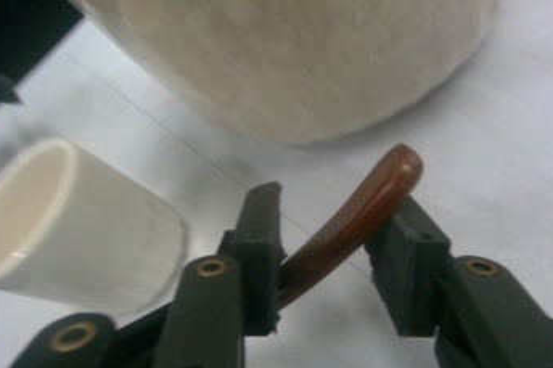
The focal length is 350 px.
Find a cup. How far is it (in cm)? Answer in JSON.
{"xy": [66, 230], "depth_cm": 12.5}
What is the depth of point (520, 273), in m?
0.110
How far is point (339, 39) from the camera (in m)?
0.103
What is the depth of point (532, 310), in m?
0.058
